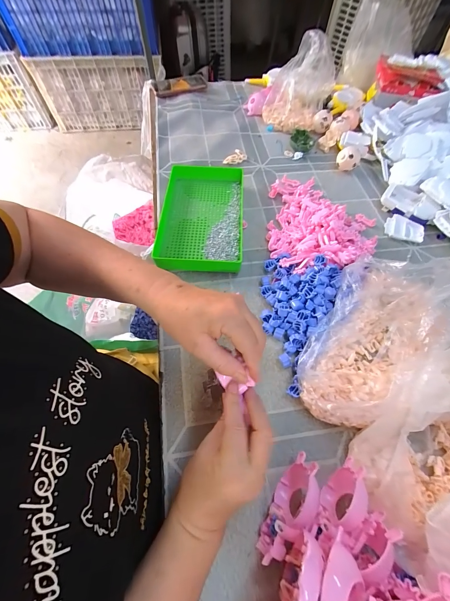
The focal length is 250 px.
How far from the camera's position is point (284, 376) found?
36.2cm

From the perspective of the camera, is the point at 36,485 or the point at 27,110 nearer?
the point at 36,485

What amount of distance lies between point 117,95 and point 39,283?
200.9cm

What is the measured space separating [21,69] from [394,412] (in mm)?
2538

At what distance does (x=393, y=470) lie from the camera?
28.2 centimetres

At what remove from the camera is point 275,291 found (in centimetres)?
40.5

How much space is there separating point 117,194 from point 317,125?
0.646 metres

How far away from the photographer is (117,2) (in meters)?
1.392

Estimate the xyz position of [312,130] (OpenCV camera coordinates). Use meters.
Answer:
(0.225, -0.436, 0.654)

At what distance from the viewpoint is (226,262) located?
41.1 cm

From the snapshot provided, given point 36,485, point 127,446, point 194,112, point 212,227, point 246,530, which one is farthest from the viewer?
point 194,112

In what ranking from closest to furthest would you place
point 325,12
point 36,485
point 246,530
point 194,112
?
1. point 36,485
2. point 246,530
3. point 194,112
4. point 325,12

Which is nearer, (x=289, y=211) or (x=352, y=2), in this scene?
(x=289, y=211)

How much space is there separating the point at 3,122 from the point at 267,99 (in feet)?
7.233

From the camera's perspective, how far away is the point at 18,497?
135 millimetres

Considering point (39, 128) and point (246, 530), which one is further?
point (39, 128)

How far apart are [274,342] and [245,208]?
0.290m

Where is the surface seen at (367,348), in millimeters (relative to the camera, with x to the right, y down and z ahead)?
(212, 71, 377)

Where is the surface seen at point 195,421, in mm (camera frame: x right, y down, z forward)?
(-39, 158, 332)

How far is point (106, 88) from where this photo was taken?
1.671 metres

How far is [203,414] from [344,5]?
2322 mm

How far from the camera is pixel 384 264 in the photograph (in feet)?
1.244

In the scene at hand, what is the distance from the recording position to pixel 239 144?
0.617m
